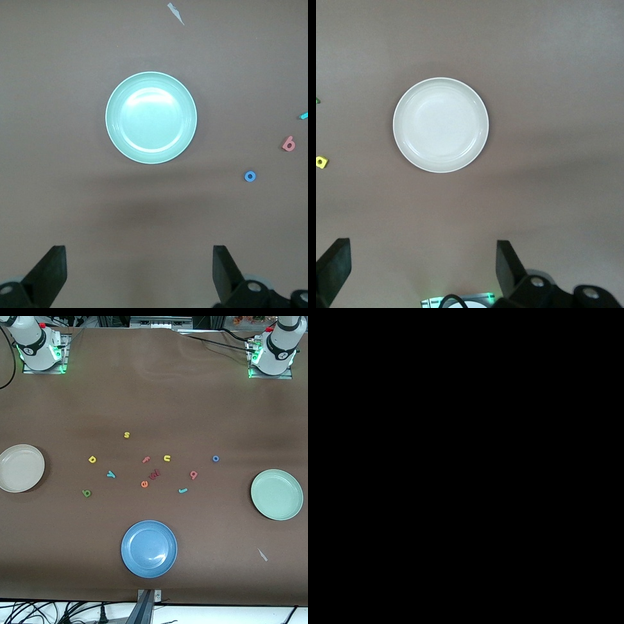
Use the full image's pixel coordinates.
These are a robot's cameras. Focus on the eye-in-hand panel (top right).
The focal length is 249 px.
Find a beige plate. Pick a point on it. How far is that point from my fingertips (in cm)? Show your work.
Where the fingertips would meet: at (426, 245), depth ≈ 16.4 cm
Beige plate: at (441, 125), depth ≈ 53.2 cm
Forward = object depth - fingertip depth = 53.2 - 16.4 = 36.8 cm
Right of the fingertips ≈ 0.8 cm
Down from the fingertips ≈ -12.3 cm
Distance = sqrt(forward^2 + right^2 + down^2) = sqrt(36.8^2 + 0.8^2 + (-12.3)^2) = 38.8 cm
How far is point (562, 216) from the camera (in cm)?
59.2
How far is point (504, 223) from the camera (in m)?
0.597
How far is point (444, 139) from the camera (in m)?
0.540
